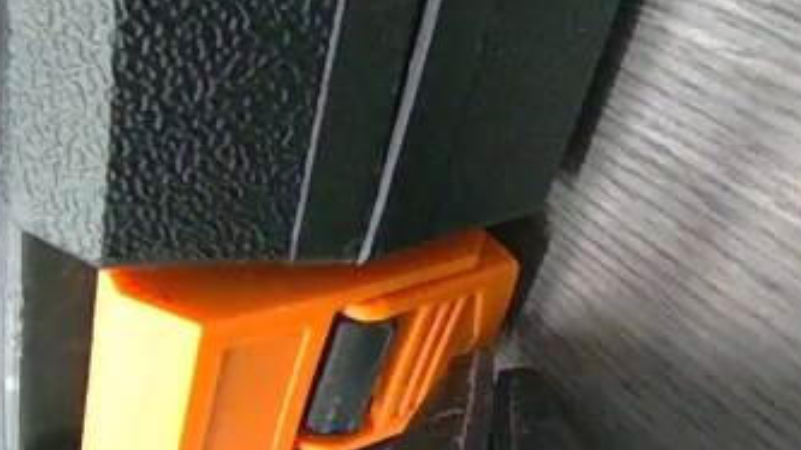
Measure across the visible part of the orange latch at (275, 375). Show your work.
Physical span ≈ 4.8 cm
Edges: (88, 395), (461, 356)
Span in the image = √((461 − 88)² + (395 − 356)²) = 375 px
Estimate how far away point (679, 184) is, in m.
0.12
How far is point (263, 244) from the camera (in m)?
0.11
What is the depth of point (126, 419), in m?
0.12
